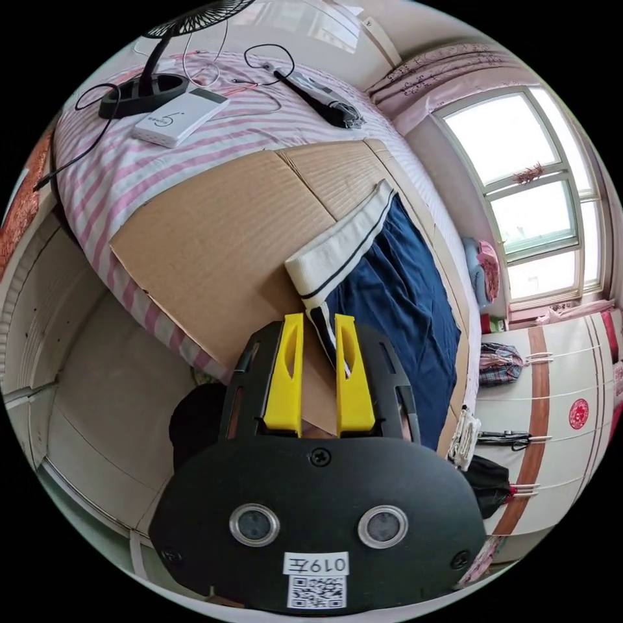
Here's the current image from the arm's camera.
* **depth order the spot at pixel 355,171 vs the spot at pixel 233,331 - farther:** The spot at pixel 355,171.
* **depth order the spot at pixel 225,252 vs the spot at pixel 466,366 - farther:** The spot at pixel 466,366.
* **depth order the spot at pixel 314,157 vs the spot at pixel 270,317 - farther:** The spot at pixel 314,157.
